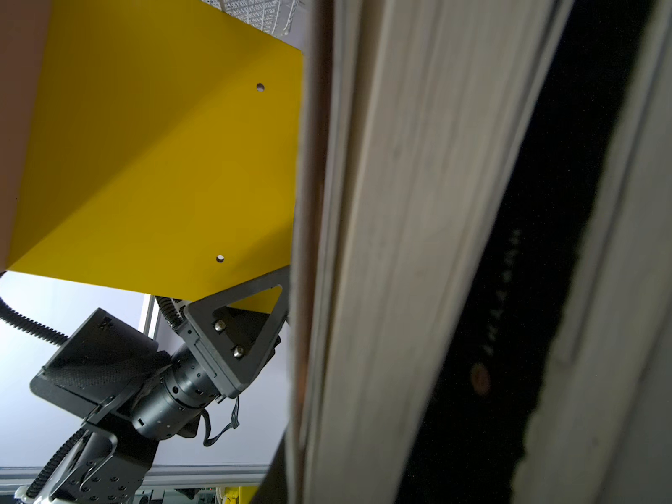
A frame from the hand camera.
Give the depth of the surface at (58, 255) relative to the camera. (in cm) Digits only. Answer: 19.3
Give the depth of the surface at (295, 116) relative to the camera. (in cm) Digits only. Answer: 22.5
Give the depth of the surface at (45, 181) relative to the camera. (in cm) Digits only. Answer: 18.3
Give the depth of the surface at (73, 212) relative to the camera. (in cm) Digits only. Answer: 19.1
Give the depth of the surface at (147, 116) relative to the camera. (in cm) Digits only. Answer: 19.4
